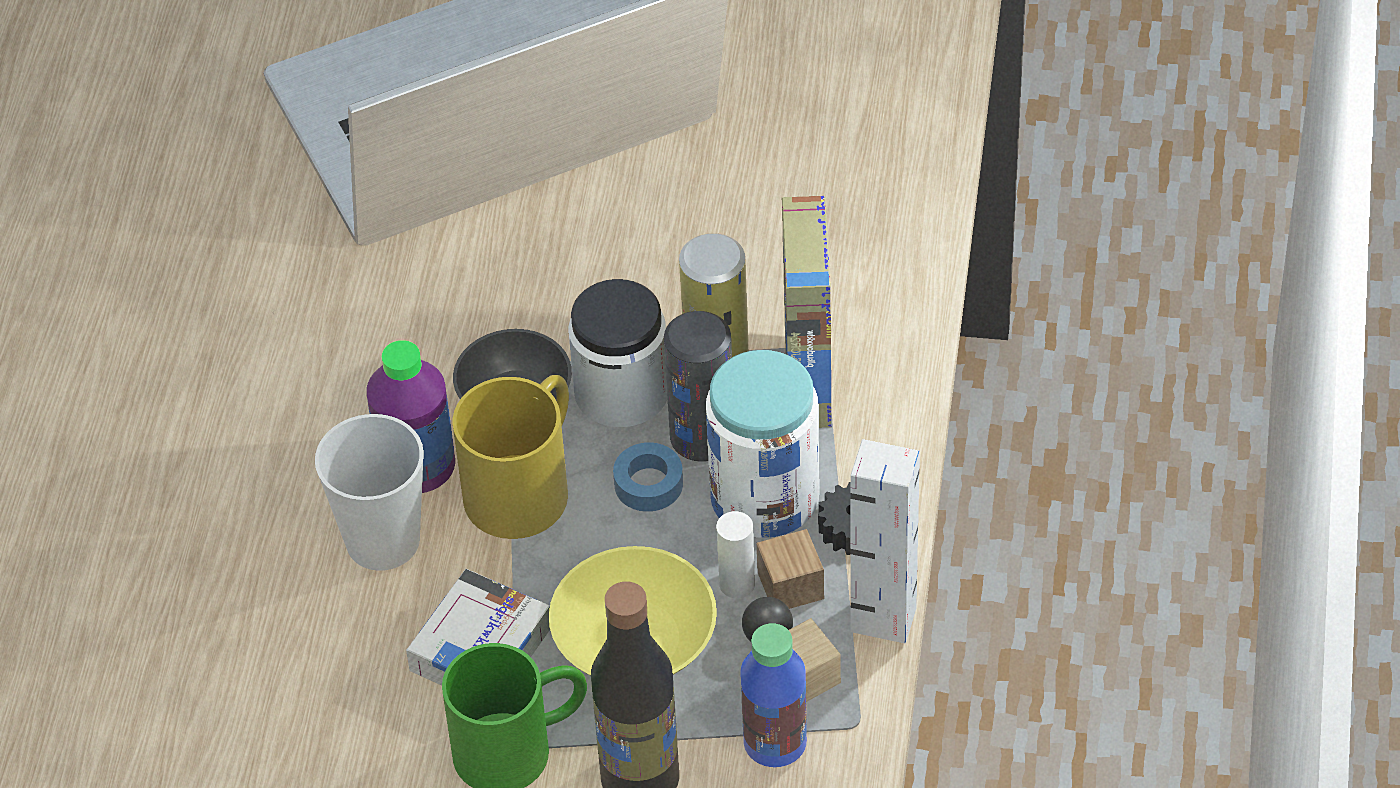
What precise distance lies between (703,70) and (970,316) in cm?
94.5

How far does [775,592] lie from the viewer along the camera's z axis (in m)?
2.944

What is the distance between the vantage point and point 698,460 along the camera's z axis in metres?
3.057

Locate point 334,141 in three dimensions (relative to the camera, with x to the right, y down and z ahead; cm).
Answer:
(-31.7, -21.9, 328.4)

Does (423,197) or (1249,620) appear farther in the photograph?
(1249,620)

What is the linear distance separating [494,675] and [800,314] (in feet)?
1.229

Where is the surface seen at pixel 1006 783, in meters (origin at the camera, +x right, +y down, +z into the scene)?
(0.305, 0.387, 3.768)

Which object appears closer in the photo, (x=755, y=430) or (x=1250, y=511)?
(x=755, y=430)

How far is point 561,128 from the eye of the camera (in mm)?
3201

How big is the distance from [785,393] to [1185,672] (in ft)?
3.458

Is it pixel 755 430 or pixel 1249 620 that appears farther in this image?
pixel 1249 620

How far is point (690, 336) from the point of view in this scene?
2.971 metres

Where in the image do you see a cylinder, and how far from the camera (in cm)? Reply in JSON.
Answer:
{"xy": [735, 554], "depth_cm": 293.1}

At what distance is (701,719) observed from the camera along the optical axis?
2905mm

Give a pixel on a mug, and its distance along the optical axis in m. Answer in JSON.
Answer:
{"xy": [512, 455], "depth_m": 3.068}

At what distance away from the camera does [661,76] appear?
320.2 cm

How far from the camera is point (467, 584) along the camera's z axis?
9.698ft

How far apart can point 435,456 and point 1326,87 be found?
2.993 ft

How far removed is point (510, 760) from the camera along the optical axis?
111.67 inches
